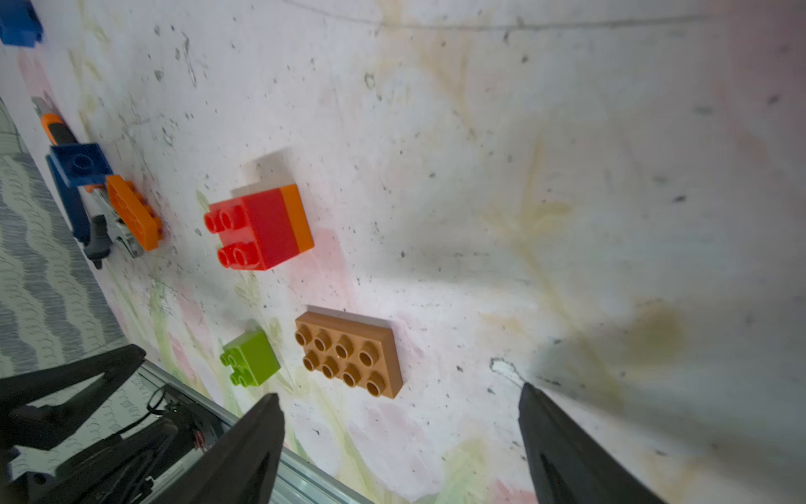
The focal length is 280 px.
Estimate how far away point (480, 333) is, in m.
0.111
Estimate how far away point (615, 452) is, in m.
0.097
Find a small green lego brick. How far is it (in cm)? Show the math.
Position in the image: (247, 354)
Endpoints: (238, 337), (261, 384)
Apparent span = √((261 - 238)² + (384 - 337)²) = 52 px
Real span ≈ 3.6 cm
Distance = focal length · real span / apparent span = 280 · 3.6 / 52 = 19.4 cm
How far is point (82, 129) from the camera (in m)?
0.288
